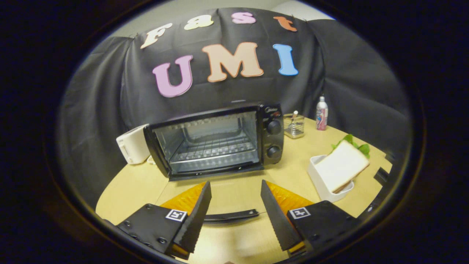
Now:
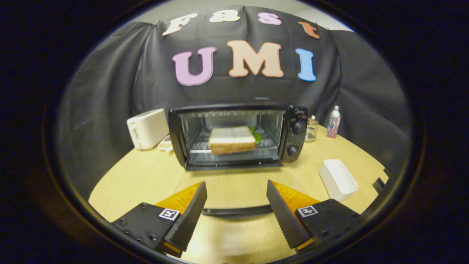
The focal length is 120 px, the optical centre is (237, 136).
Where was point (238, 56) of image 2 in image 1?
[215, 61]
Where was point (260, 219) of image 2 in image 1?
[240, 226]
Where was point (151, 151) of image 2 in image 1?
[142, 165]
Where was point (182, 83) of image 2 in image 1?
[165, 94]
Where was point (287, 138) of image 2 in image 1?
[263, 139]
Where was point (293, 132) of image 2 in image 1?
[269, 132]
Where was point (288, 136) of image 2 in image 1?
[264, 138]
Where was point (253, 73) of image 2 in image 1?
[232, 75]
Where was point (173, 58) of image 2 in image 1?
[153, 70]
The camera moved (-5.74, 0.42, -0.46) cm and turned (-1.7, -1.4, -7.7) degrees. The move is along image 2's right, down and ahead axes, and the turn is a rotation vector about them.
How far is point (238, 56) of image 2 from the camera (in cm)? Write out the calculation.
Match in image 1: (215, 61)
Lens distortion: too large to triangulate
Depth: about 57.5 cm
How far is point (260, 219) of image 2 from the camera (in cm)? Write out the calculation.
Match in image 1: (240, 226)
Lens distortion: too large to triangulate
Depth: about 16.8 cm
